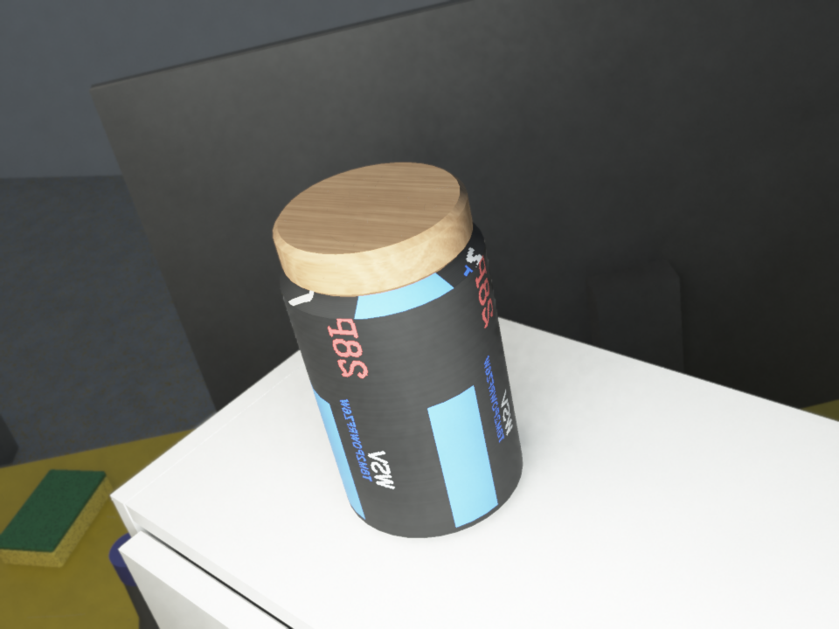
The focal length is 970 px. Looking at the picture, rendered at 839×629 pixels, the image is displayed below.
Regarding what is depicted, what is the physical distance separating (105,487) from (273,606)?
2.273 ft

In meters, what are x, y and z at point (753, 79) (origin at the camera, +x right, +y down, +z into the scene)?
(0.202, -0.142, 0.582)

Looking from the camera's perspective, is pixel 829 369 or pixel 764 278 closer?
pixel 764 278

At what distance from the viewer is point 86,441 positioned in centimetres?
252.8

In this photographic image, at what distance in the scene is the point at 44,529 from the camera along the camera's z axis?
92.0 centimetres

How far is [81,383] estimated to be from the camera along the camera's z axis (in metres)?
2.76

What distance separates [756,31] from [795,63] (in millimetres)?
35

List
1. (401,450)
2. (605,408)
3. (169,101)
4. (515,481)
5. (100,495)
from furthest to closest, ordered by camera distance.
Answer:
(100,495)
(169,101)
(605,408)
(515,481)
(401,450)

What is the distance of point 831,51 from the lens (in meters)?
0.58

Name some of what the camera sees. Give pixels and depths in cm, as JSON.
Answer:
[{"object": "jar", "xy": [402, 346], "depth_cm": 29.5}]

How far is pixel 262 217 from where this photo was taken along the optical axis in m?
0.58

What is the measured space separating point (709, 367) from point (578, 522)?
38.9 centimetres

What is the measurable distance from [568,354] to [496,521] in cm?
10.0

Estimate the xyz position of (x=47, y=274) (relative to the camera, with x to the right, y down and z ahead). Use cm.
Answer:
(-130.4, -13.9, 338.5)

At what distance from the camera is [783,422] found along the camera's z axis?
363 millimetres

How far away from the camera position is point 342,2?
324.8cm

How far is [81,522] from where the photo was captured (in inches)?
36.98

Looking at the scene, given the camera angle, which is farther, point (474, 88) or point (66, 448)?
point (66, 448)
